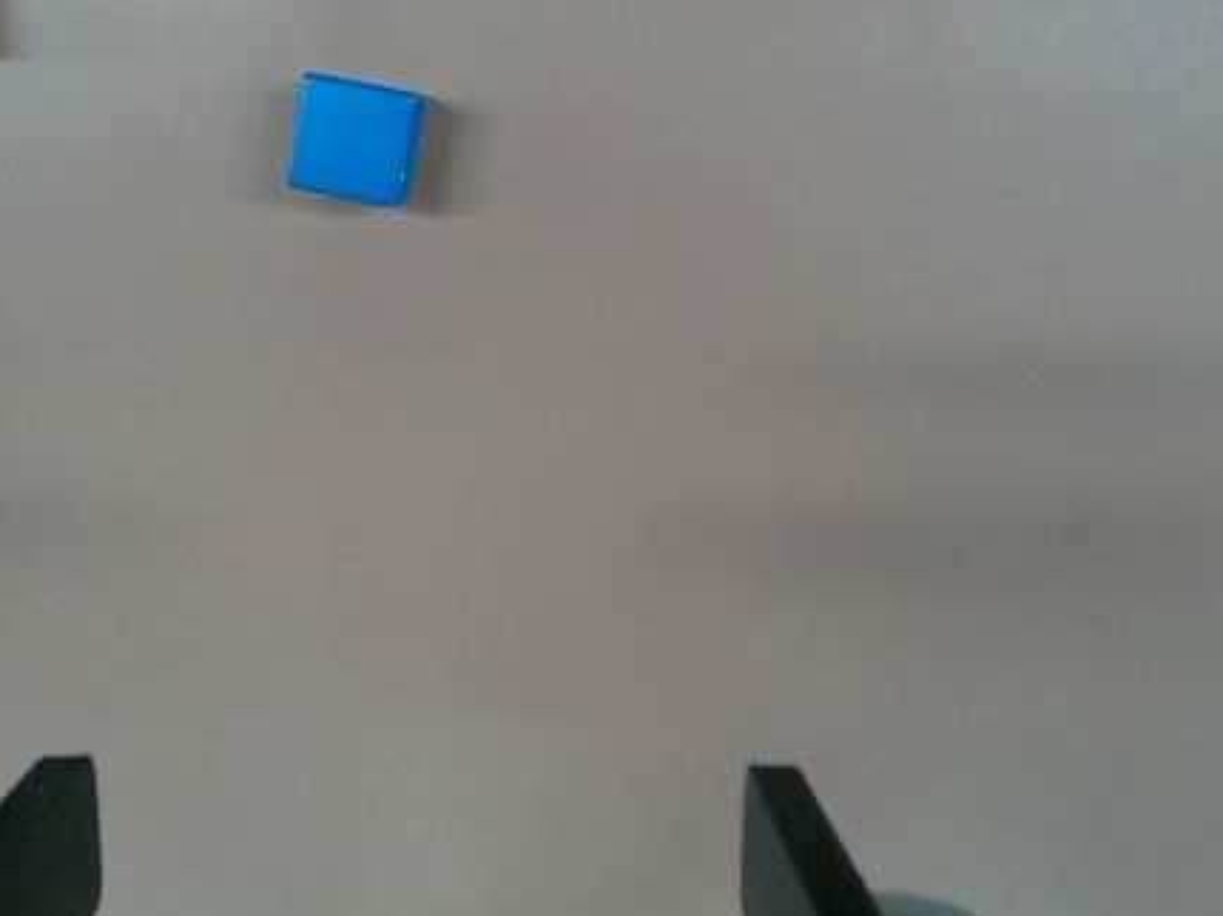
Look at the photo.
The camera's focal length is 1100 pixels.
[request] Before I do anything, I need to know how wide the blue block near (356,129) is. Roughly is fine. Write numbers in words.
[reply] fifty-three millimetres
